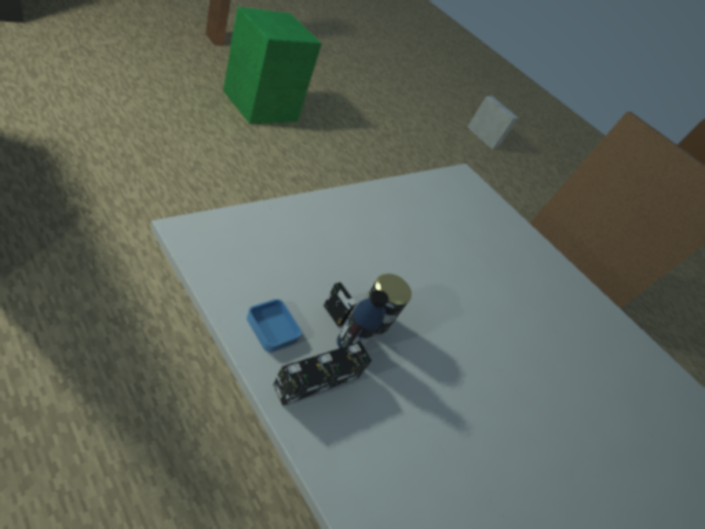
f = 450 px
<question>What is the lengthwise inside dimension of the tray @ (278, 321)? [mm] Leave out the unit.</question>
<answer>82</answer>
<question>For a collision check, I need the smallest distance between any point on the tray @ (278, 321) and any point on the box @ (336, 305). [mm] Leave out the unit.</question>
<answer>84</answer>
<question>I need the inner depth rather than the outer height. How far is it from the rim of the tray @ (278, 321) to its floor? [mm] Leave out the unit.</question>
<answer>17</answer>
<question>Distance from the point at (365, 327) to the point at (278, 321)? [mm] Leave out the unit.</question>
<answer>167</answer>
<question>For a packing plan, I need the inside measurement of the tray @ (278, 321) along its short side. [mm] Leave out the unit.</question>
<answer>64</answer>
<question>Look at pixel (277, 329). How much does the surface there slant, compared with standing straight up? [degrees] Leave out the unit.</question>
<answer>90</answer>
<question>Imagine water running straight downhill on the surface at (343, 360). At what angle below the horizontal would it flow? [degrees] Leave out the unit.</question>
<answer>0</answer>
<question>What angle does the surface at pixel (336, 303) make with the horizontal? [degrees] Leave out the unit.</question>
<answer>90</answer>
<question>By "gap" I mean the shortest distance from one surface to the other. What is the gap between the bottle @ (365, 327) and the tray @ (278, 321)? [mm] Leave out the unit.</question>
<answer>74</answer>
